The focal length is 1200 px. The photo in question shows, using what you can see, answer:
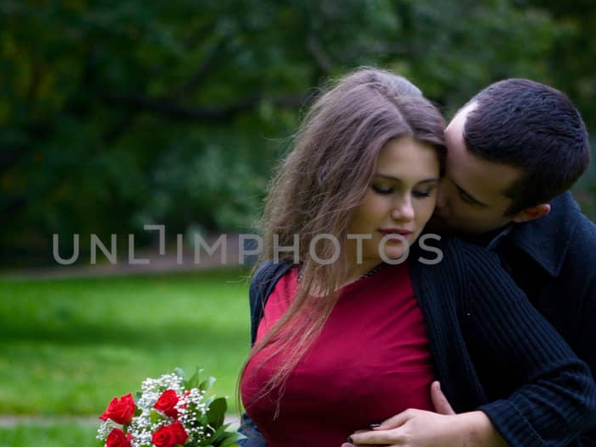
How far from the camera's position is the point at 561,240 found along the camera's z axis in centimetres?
244

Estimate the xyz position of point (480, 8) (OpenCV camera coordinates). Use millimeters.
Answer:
(2225, -2622, 14874)

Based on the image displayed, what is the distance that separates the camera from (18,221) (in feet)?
99.3

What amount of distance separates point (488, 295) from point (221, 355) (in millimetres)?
11893

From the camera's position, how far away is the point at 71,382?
11088 mm

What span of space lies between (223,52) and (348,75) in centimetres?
1321

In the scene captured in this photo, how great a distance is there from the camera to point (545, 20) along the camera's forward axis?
15.6 metres

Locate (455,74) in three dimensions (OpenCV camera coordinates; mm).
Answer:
(1864, -1757, 14373)

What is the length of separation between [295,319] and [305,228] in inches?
7.5

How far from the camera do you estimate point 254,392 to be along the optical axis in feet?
7.88

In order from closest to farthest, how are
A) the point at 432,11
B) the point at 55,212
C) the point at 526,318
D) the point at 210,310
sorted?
1. the point at 526,318
2. the point at 432,11
3. the point at 210,310
4. the point at 55,212

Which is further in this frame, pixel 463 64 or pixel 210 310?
pixel 210 310

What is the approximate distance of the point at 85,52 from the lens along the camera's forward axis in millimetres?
14821

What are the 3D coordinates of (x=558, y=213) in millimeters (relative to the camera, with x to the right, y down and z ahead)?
(527, -19, 2468)

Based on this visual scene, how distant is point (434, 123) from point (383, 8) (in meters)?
11.2

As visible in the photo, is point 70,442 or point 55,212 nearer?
point 70,442

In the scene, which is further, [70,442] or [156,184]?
[156,184]

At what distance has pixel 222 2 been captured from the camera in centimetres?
1366

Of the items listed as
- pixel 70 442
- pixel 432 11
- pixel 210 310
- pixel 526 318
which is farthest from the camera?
pixel 210 310

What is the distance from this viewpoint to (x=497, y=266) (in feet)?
7.73

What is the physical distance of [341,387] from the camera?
7.53 feet

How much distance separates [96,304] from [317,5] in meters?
9.83

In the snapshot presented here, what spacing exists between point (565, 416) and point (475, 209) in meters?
0.43
